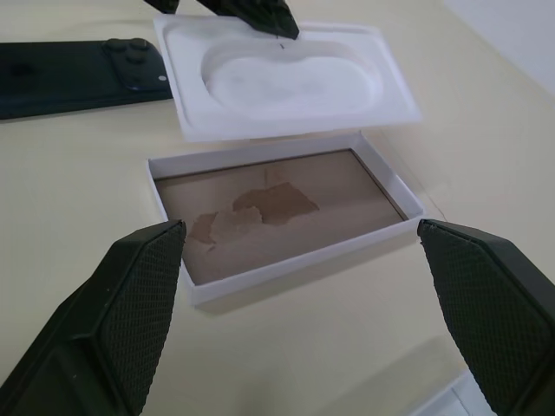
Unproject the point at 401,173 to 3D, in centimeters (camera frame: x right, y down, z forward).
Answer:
(9.8, -2.6, 26.0)

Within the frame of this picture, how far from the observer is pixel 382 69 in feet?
0.838

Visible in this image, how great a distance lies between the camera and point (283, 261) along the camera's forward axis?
187 millimetres

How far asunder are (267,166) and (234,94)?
2.28 inches

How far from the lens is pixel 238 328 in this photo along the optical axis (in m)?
0.163

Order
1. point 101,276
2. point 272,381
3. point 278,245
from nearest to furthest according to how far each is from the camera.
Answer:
point 101,276 < point 272,381 < point 278,245

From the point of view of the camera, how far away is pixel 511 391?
0.064 metres

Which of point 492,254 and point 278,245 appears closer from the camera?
point 492,254

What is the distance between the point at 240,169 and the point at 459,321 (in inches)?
7.12

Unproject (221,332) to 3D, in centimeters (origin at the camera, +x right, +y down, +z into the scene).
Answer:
(-2.4, 5.9, 15.9)

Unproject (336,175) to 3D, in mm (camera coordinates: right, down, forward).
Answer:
(48, -25, 262)

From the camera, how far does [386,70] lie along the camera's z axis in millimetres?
257

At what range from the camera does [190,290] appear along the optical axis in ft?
0.533

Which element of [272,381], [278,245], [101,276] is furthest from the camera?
[278,245]

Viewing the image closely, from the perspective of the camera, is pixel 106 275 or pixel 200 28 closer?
pixel 106 275

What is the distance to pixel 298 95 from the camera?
0.747 feet

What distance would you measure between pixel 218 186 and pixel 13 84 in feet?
0.517

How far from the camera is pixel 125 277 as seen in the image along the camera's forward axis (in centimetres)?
6.6

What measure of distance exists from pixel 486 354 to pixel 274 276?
0.123 meters

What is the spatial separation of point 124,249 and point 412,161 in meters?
0.249

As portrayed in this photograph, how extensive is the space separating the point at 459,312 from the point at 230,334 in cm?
10.8

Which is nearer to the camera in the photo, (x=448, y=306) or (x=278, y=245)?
(x=448, y=306)

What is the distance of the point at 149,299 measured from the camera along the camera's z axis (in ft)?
0.241
